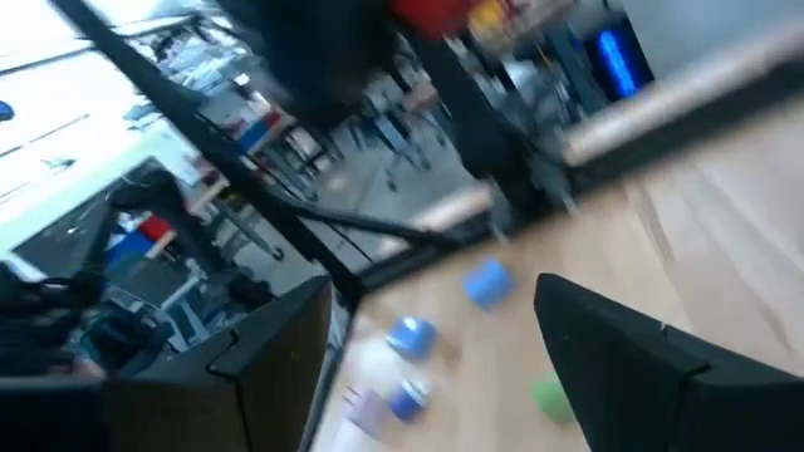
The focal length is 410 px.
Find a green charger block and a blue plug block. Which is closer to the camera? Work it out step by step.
Green charger block: pixel (548, 394), depth ≈ 35.3 cm
Blue plug block: pixel (490, 281), depth ≈ 51.8 cm
Comparison: 35.3 < 51.8
Answer: green charger block
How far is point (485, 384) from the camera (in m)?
0.438
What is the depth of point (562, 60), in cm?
217.6
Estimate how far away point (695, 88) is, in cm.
57.6
